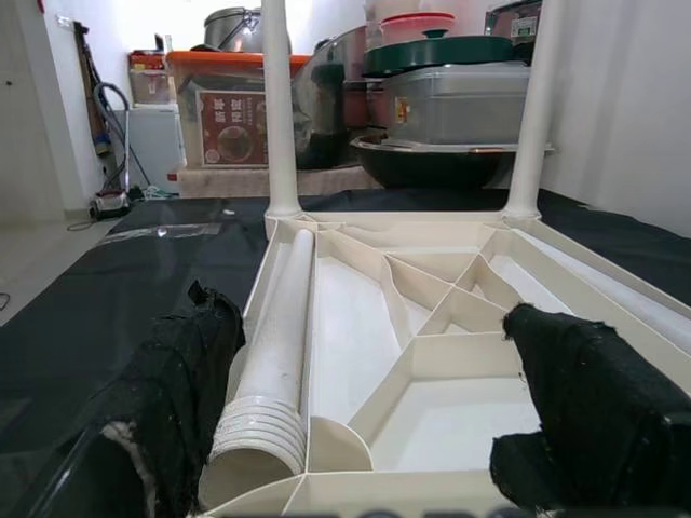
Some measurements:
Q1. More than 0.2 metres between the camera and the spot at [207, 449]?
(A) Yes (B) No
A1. B

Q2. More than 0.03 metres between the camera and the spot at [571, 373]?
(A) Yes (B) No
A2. A

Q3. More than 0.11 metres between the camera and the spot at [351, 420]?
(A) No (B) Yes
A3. B

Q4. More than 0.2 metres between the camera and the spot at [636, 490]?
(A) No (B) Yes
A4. A

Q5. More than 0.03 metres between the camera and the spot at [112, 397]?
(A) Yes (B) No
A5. A

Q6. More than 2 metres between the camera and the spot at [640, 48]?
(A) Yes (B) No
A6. B

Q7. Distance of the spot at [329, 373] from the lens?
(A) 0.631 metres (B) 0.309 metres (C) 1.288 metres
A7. B

